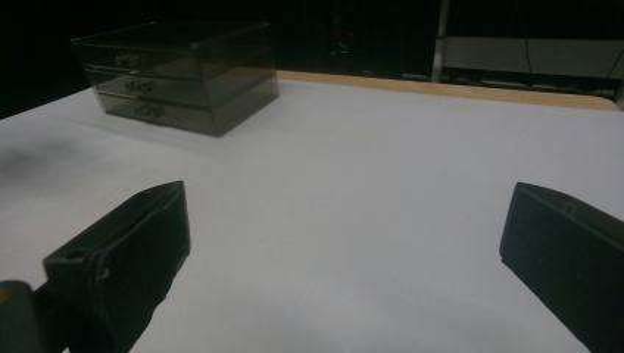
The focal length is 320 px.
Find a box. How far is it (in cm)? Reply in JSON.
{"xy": [180, 75], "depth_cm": 35.0}
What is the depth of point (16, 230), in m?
0.28
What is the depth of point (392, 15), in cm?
164.4
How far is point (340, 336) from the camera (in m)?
0.17
